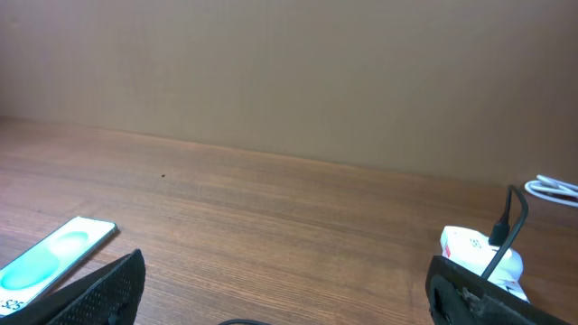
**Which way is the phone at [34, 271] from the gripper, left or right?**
left

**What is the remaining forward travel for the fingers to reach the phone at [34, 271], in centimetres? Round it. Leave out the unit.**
17

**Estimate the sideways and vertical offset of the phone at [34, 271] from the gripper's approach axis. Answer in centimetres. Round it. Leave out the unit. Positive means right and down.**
(-28, 17)

